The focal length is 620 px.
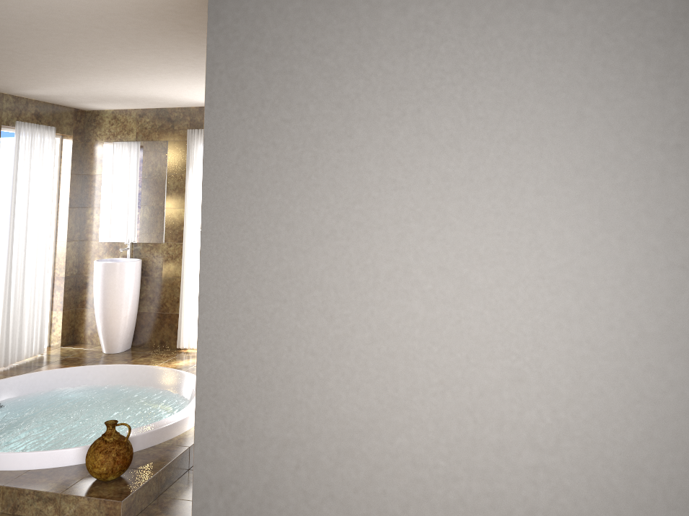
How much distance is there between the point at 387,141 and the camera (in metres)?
2.18

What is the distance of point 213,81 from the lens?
232 centimetres

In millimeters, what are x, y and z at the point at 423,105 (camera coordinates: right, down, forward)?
(280, -530, 2141)

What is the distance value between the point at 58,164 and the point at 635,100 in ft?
20.3

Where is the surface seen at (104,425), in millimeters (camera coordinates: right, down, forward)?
(-1551, 1050, 4369)

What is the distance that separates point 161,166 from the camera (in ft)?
21.6

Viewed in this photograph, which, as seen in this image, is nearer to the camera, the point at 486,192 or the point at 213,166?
the point at 486,192

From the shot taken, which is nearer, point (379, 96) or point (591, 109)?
point (591, 109)

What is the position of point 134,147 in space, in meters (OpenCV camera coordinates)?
(-2.27, -1.18, 6.65)

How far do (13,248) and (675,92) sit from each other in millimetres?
5774

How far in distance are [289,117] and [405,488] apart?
1320mm

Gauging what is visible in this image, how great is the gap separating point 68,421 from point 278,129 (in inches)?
121

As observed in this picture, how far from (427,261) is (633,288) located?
655mm

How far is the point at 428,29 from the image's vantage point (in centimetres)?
211

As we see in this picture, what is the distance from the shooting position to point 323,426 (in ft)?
7.65

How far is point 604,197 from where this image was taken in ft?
6.68

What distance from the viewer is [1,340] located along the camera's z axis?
592 cm

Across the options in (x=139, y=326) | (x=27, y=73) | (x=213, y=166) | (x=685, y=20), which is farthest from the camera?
(x=139, y=326)

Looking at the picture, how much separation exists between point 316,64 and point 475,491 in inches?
60.3

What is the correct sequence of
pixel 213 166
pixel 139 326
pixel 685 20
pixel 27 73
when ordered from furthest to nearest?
pixel 139 326, pixel 27 73, pixel 213 166, pixel 685 20

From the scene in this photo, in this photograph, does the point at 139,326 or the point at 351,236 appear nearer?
the point at 351,236

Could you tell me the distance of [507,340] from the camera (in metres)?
2.16

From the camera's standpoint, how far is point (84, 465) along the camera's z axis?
3.67 metres
